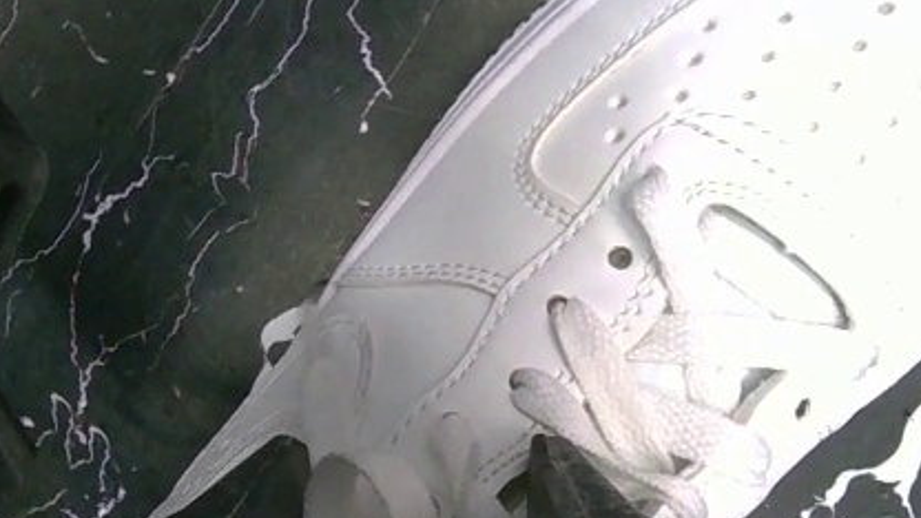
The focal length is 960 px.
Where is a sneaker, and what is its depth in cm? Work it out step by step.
Position in the image: (711, 211)
Edge pixels: (441, 126), (791, 464)
Size in pixels = √((791 - 441)² + (464 - 126)²) = 487 px
Real size ≈ 8.5 cm
Depth = focal length × real size / size in pixels = 960 × 8.5 / 487 = 16.8 cm
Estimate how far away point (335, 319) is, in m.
0.177
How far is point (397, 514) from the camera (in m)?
0.144
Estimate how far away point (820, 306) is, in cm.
15.4
